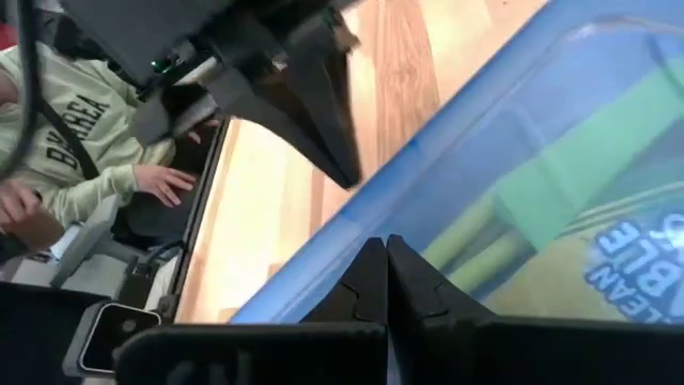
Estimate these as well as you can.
The distance from the camera to the light hoodie at x=98, y=141 is 0.989 m.
The distance from the light hoodie at x=98, y=141 to point x=161, y=65 is 1.085 m.
The Euclidean distance from point x=265, y=149 to point x=200, y=148 measures 0.942 m.
Point x=107, y=78 appears at a camera distance of 1.043 m.
